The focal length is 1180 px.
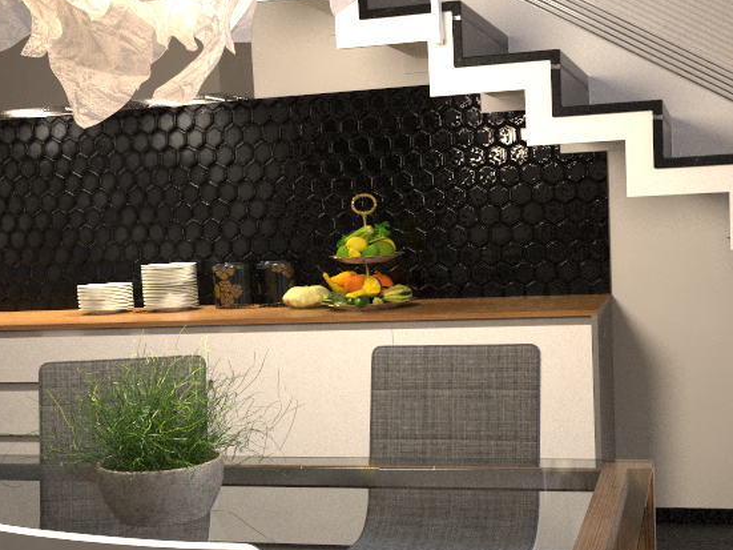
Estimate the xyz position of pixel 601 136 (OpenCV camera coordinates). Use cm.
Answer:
(70, -41, 355)

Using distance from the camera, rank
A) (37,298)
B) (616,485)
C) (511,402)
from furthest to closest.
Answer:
(37,298), (511,402), (616,485)

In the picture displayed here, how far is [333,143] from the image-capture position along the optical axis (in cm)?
470

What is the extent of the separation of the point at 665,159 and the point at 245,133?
74.9 inches

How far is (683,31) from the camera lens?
3419 millimetres

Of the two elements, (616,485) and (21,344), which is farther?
(21,344)

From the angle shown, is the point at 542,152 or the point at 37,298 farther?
the point at 37,298

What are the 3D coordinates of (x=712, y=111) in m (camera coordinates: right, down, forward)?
(1.26, -0.59, 4.32)

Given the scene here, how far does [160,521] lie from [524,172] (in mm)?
2719

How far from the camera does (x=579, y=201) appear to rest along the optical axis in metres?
4.45

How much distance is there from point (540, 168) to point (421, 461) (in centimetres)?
218

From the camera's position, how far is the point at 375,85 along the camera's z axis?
4653 millimetres

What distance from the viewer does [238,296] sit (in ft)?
15.3

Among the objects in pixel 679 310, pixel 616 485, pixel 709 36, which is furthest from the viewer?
pixel 679 310

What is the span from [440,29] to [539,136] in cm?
44

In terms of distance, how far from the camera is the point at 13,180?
510 cm

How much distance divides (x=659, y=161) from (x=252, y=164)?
1.86 meters

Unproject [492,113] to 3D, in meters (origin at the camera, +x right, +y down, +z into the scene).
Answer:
(0.48, -0.61, 4.52)

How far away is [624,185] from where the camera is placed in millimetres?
4419

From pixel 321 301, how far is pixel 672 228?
134 centimetres

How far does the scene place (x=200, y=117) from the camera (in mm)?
4846

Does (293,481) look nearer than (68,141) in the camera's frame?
Yes

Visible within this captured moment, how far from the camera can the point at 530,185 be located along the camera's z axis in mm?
4500
